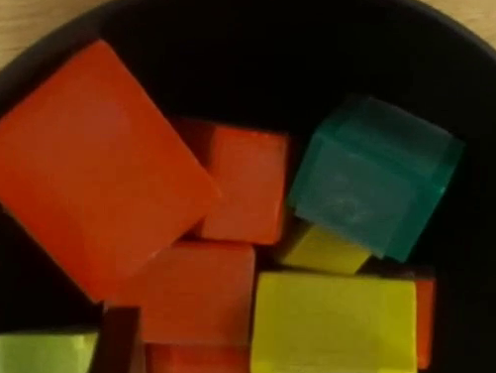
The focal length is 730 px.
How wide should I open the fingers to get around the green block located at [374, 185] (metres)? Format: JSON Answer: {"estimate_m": 0.035}
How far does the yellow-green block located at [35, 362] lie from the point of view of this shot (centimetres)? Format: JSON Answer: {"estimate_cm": 19.1}
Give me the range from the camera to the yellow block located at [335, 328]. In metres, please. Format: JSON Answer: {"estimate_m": 0.186}
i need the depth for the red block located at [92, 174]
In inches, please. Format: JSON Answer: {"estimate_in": 6.4}
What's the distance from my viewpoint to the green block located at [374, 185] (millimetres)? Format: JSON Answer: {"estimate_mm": 181}
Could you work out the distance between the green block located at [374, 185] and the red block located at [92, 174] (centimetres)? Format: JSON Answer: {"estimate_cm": 7.0}
